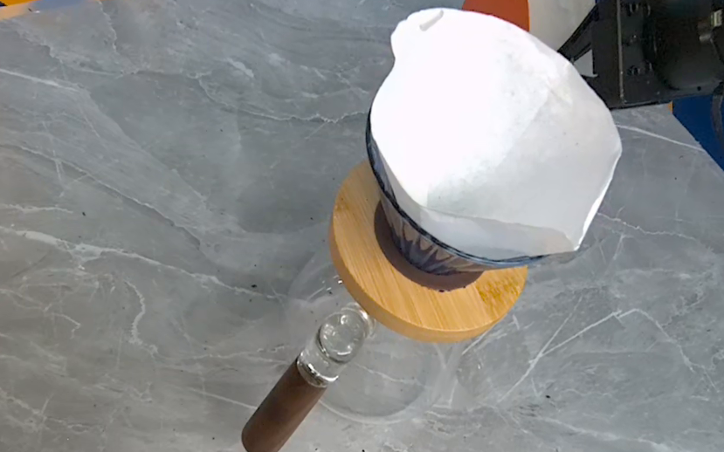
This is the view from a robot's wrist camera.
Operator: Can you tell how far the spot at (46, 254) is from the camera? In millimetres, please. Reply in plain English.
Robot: Judging by eye, the spot at (46, 254) is 364 mm from the camera.
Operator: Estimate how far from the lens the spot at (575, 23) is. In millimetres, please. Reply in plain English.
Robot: The camera sees the spot at (575, 23) at a depth of 456 mm.
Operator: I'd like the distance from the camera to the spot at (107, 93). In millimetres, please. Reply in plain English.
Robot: The range from the camera to the spot at (107, 93) is 445 mm.
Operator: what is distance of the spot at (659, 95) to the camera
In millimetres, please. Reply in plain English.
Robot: The spot at (659, 95) is at a depth of 372 mm.
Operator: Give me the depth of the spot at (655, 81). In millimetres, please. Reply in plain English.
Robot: The depth of the spot at (655, 81) is 370 mm.
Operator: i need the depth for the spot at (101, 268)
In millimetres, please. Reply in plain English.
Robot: Along the camera's viewing axis, the spot at (101, 268) is 368 mm out.
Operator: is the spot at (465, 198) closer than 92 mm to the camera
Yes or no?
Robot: no
